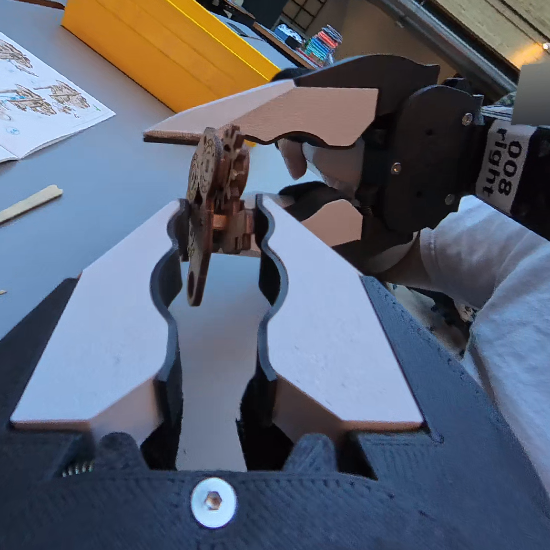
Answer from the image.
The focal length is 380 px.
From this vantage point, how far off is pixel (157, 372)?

7.2 cm from the camera.

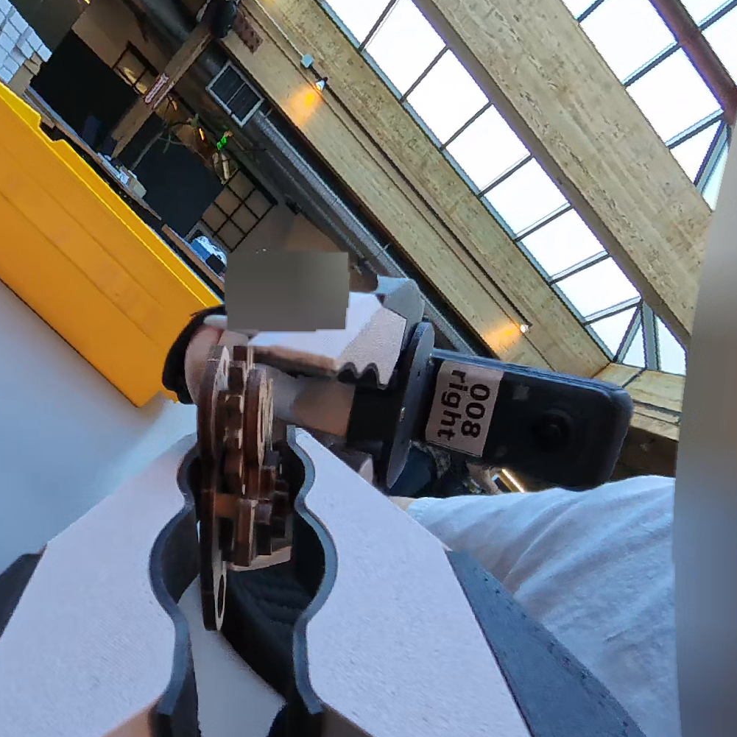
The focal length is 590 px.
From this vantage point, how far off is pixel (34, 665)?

6.3 cm from the camera.

